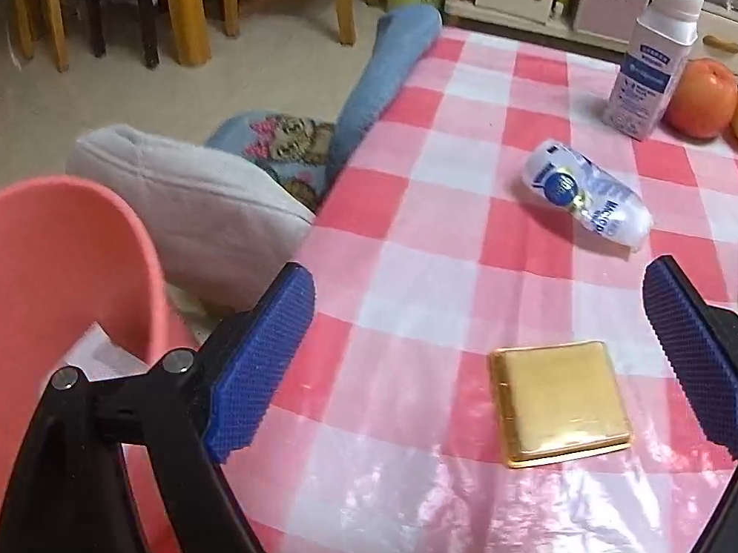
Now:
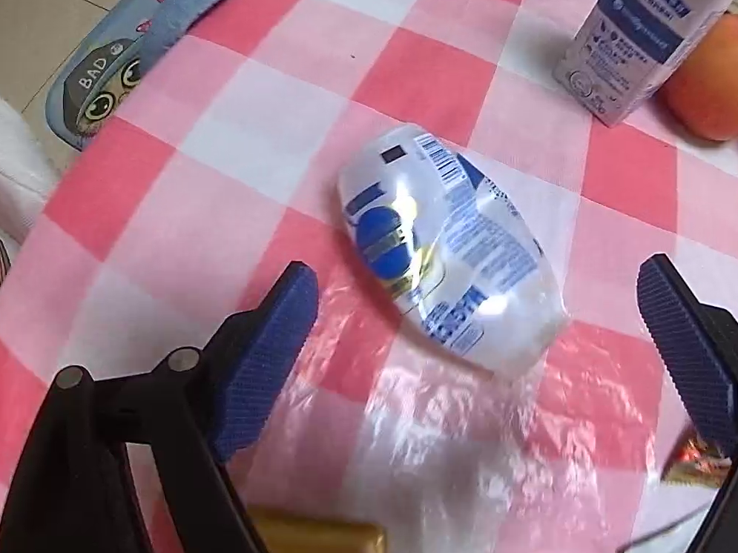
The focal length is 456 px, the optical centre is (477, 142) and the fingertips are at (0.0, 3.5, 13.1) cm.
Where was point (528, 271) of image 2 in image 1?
[630, 195]
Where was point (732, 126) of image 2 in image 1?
[713, 125]
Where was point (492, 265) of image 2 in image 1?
[612, 194]
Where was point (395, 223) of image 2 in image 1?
[564, 177]
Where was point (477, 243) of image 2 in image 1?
[601, 187]
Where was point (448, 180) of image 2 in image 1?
[579, 160]
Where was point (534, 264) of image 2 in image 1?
[631, 193]
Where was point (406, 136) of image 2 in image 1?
[553, 143]
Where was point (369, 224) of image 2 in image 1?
[551, 182]
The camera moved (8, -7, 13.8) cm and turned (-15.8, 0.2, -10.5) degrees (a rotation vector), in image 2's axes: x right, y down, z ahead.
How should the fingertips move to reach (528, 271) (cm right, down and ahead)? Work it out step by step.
Match in image 1: (630, 195)
Lens distortion: small
Without the rotation = (630, 195) rotated by (15.8, -0.2, 10.5) degrees = (627, 96)
Parallax in y = 96 - 271 = -175 px
Pixels from centre = 96 - 142 = -46 px
Depth = (focal length * move down - pixels from centre * move ahead) / parallax = (456 * (-7) - (-46) * 13.8) / (-175) = (-3192 - (-634.8)) / (-175) = -2557.2 / (-175) = 14.6 cm
Right of the camera ~ 1.7 cm
Down from the camera ~ 4.3 cm
Offset = (right, down, depth) - fingertips = (1.7, 4.3, 14.6) - (0.0, 3.5, 13.1) = (1.7, 0.8, 1.5) cm
If I closed now, would that point be between the fingertips? maybe
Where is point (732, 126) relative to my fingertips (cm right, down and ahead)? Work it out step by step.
Match in image 1: (713, 125)
Lens distortion: too large to triangulate
Depth ~ 22.6 cm
Right of the camera ~ 14.3 cm
Down from the camera ~ -0.9 cm
Offset = (right, down, depth) - fingertips = (14.3, -0.9, 22.6) - (0.0, 3.5, 13.1) = (14.3, -4.4, 9.5) cm
If I closed now, would that point be between the fingertips? no
